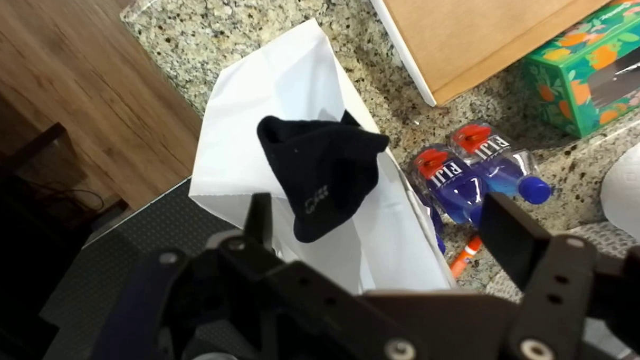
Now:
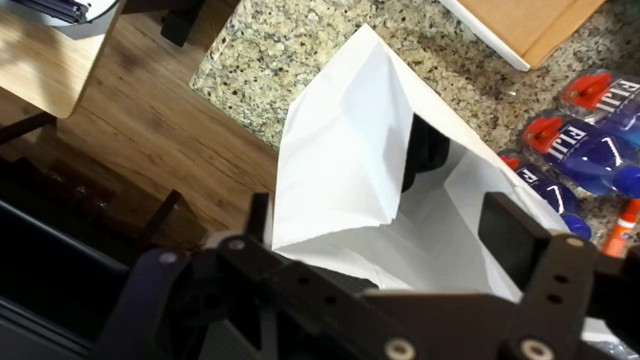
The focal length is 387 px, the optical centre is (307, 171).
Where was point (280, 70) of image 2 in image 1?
[221, 33]
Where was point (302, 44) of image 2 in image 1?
[250, 15]
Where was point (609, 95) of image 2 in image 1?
[486, 145]
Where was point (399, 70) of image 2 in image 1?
[338, 70]
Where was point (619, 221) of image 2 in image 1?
[465, 247]
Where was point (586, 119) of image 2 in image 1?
[465, 160]
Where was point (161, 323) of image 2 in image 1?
on the gripper
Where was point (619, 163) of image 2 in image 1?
[478, 200]
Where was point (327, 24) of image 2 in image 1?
[279, 6]
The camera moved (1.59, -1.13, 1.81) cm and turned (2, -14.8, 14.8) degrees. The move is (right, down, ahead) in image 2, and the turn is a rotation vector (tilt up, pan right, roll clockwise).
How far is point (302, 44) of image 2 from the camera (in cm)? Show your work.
Same point in image 1: (250, 15)
Lens distortion: small
Corrected for the turn = (250, 15) rotated by (-2, 14.8, -14.8) degrees = (314, 39)
Disparity in x = 314 - 302 = 12 px
Pixels from centre = 314 - 307 = 7 px
Depth = (focal length × move right - pixels from centre × move ahead) / disparity = (387 × 1.59 - 7 × 1.81) / 12 = (615.33 - 12.67) / 12 = 602.66 / 12 = 50.2 cm
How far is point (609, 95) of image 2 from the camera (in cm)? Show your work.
Same point in image 1: (486, 145)
Lens distortion: small
Corrected for the turn = (486, 145) rotated by (-2, 14.8, -14.8) degrees = (611, 88)
Disparity in y = 88 - 95 = -7 px, too small to triangulate
Estimated depth ≈ 44.3 cm
